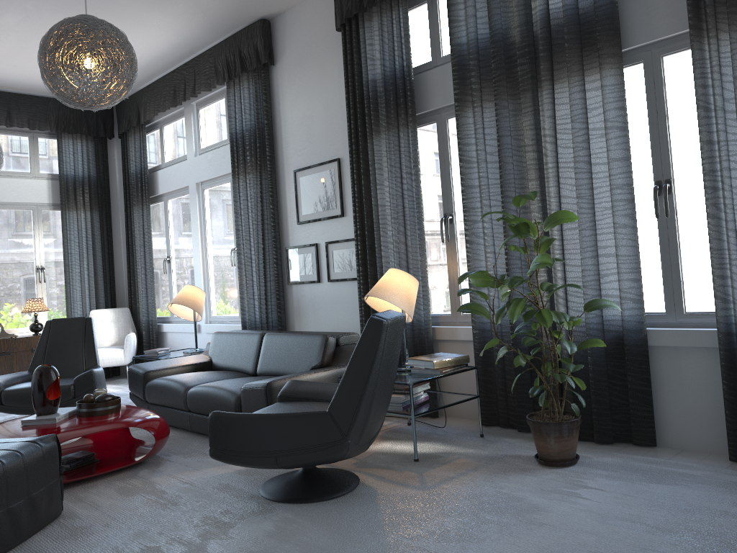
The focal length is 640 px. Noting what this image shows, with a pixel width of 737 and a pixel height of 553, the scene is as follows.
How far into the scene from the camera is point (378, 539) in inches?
93.6

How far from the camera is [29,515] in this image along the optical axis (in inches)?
105

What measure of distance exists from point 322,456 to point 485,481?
801mm

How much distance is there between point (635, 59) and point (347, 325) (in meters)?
2.79

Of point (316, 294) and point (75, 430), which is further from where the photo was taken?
point (316, 294)

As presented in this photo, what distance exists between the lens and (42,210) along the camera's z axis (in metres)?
7.31

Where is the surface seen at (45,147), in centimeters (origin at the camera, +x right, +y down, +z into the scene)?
(-375, -120, 740)

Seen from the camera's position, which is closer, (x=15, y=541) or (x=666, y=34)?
(x=15, y=541)

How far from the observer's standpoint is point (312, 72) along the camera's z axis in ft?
17.2

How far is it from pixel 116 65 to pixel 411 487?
9.42 feet

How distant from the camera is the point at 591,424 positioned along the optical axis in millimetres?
3444

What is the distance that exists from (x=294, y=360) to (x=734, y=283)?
267 cm

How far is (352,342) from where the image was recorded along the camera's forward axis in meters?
4.31

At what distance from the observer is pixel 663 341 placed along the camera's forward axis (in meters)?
3.25

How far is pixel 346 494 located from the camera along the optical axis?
2907 millimetres

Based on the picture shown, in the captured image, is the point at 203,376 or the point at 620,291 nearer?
the point at 620,291

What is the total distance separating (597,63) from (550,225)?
986mm

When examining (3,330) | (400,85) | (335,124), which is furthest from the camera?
(3,330)

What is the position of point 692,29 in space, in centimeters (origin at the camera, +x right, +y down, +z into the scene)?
(154, -106, 304)

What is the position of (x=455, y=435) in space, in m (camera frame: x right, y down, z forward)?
(0.52, 1.10, 3.80)

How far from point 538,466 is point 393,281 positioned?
1.30 m

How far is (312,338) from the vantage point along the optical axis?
427 cm

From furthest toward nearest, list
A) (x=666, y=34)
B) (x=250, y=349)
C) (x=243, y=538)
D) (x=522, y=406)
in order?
1. (x=250, y=349)
2. (x=522, y=406)
3. (x=666, y=34)
4. (x=243, y=538)
